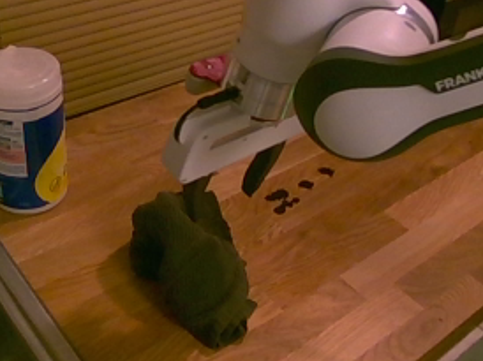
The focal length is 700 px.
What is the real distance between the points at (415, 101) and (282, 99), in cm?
16.4
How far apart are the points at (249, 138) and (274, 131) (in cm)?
3.7
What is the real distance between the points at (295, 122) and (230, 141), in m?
0.10
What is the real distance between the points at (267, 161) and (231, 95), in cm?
15.3
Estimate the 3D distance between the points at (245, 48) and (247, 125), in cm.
9.1
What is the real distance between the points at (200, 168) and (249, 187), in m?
0.16
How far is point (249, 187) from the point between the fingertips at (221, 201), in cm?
4.1
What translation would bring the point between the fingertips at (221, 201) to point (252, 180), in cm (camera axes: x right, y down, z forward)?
3.8, -2.4, 0.9
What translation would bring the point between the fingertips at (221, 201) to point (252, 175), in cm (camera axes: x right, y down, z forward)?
3.7, -3.0, 0.7
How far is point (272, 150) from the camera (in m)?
0.79
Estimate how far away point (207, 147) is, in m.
0.68
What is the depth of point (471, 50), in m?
0.50
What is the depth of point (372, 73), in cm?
52.6
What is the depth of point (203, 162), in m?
0.69
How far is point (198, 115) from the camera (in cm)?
65.9
